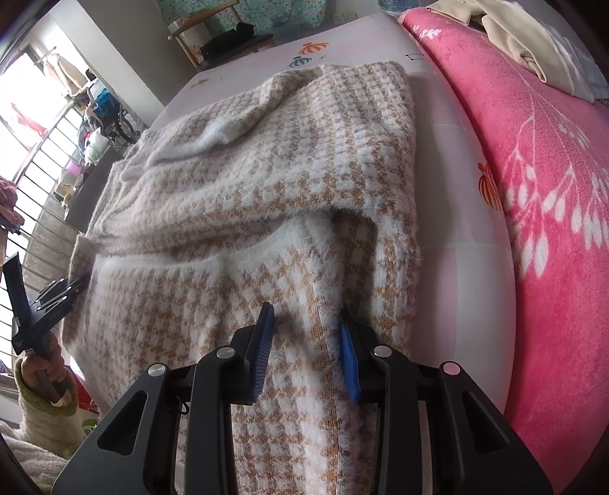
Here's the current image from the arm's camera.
Identify the one closer to the camera: the spot at pixel <237, 356> or the spot at pixel <383, 245>. Comparing the spot at pixel <237, 356> with the spot at pixel <383, 245>, the nearer to the camera is the spot at pixel <237, 356>.
Say the depth of the spot at pixel <298, 235>. From the viewpoint of this photo, the spot at pixel <298, 235> is 0.118 m away.
Estimate the real-world distance between the spot at pixel <298, 235> and the spot at pixel <248, 252>. The real-world distance between the spot at pixel <298, 235> and the spot at pixel <248, 252> is approximately 0.038 m.
How far is the spot at pixel <248, 252> from me, looking through this camera? Along the camera's viewing axis, the spot at pixel <248, 252> is 0.139 m out.
